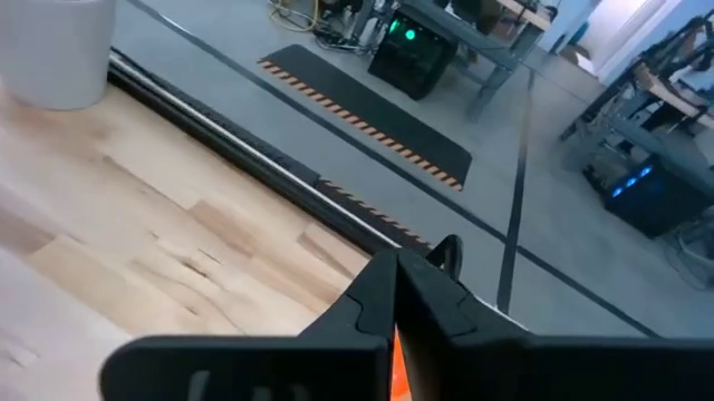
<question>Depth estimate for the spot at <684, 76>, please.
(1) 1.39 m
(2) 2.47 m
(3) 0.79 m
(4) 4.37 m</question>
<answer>2</answer>
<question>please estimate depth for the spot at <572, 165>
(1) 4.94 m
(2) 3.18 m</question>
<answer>2</answer>
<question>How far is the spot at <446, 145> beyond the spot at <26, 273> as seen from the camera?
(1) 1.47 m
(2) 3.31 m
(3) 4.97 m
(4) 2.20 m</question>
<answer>4</answer>
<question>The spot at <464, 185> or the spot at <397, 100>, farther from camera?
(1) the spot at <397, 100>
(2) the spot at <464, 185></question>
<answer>1</answer>
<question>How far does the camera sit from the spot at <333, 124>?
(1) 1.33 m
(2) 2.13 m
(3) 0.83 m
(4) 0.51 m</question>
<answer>2</answer>
